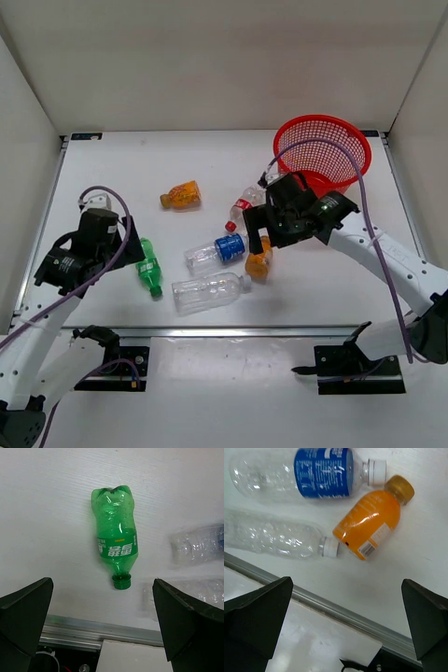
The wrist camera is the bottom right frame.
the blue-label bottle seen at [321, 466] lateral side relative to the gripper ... left
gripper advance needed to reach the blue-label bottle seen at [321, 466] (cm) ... 14
